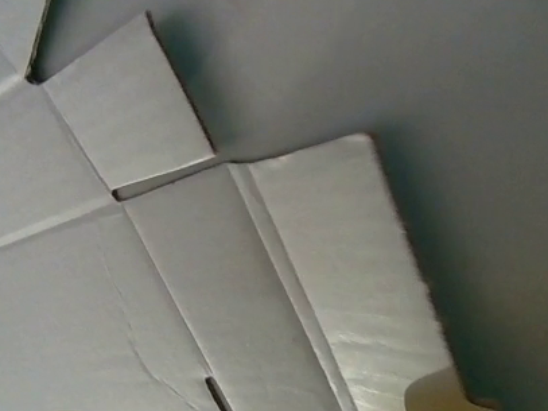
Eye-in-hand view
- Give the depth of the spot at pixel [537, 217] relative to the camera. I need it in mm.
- 72 mm from the camera.
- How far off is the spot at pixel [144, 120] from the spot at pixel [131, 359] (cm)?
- Looks like 6.4 cm.
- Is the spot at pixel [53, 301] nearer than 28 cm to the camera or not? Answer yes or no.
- Yes.
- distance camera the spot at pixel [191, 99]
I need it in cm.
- It's about 8.7 cm away.
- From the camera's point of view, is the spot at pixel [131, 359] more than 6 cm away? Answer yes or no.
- Yes.
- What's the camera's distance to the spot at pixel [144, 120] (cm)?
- That's 9.3 cm.
